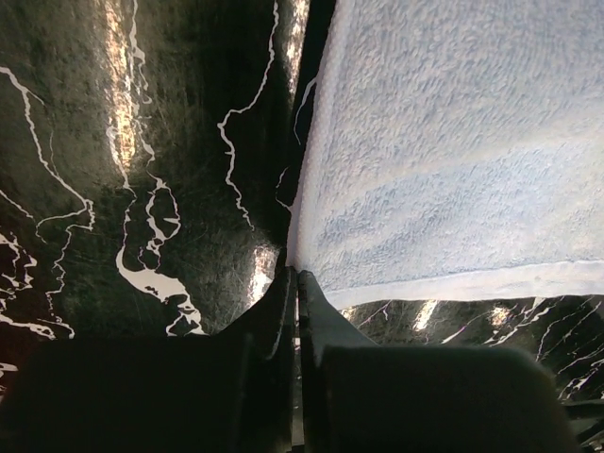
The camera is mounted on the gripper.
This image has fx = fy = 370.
**Question:** If I'm looking through this camera, how far away is the spot at pixel <382, 243>? No need to be exact.
**Answer:** approximately 16 centimetres

**Question:** Along the viewing direction, how far away is the spot at pixel <349, 41>? No need to be exact.
**Answer:** approximately 11 centimetres

**Question:** Need depth of the spot at pixel <74, 302> from the camera. No need to be exact.
**Answer:** approximately 15 centimetres

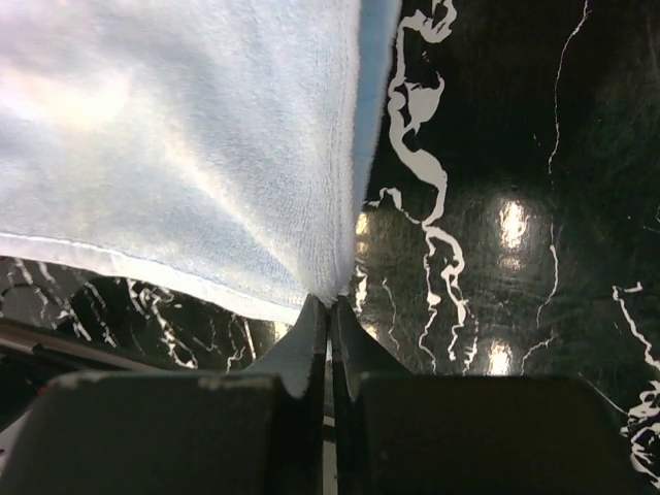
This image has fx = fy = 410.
**Question:** If I'm looking through this camera, how far away is the spot at pixel <439, 333>? No need to be exact.
**Answer:** approximately 22 centimetres

**Question:** Along the viewing direction, how far away is the spot at pixel <433, 393>? No need to be exact.
**Answer:** approximately 3 centimetres

**Question:** Need depth of the spot at pixel <220, 102> from the camera. No need to be exact.
**Answer:** approximately 18 centimetres

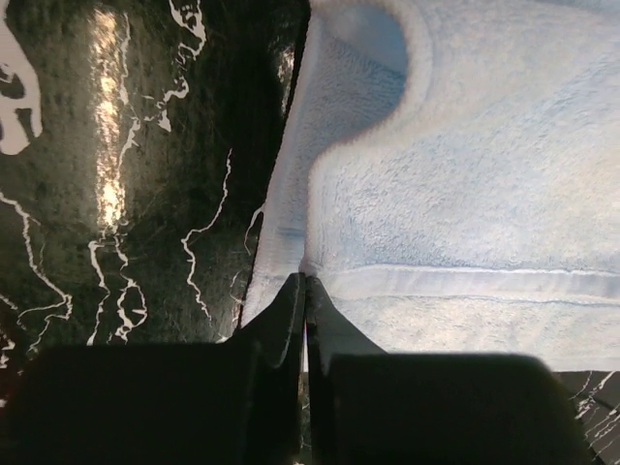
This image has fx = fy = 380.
**Question:** If I'm looking through this camera, how far away is the spot at pixel <594, 108>? No need to be exact.
**Answer:** approximately 15 centimetres

**Question:** Along the viewing direction, how far away is the spot at pixel <571, 430>? No need to be exact.
**Answer:** approximately 3 centimetres

**Question:** Need depth of the spot at pixel <356, 150> from the camera. No need to be exact.
**Answer:** approximately 14 centimetres

